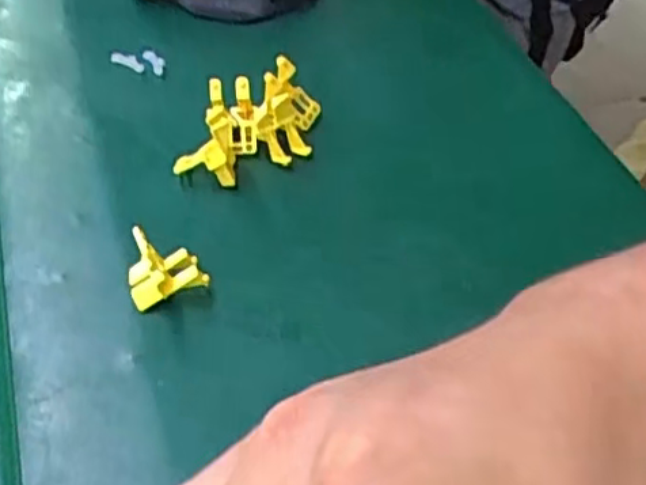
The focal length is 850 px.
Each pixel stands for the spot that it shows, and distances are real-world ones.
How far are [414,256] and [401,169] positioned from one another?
58 millimetres

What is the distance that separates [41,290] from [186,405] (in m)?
0.080

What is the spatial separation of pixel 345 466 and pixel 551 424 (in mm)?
44

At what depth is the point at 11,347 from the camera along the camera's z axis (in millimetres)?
320

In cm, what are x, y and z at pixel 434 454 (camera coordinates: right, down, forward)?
(2.1, 3.9, 15.7)

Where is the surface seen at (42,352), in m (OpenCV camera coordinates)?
(-0.106, 0.041, 0.317)

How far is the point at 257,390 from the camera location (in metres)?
0.315

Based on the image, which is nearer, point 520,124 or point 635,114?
point 520,124

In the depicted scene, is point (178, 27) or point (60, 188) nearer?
point (60, 188)

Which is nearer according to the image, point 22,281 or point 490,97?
point 22,281

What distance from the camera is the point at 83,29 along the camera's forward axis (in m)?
0.467

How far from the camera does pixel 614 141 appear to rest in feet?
4.986

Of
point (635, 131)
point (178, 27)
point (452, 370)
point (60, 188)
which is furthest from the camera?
point (635, 131)

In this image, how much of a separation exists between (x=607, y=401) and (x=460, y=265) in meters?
0.193

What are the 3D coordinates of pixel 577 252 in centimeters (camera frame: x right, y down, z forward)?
(11.6, 0.4, 39.3)

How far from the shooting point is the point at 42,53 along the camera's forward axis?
453 mm

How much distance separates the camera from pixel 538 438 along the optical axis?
0.165 meters

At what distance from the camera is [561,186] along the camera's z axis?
1.386 feet

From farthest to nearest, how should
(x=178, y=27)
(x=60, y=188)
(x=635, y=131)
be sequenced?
(x=635, y=131) → (x=178, y=27) → (x=60, y=188)

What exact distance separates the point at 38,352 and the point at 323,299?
113 millimetres

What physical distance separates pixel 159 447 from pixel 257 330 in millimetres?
62

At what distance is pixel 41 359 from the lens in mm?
315

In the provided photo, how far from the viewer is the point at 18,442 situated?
293mm
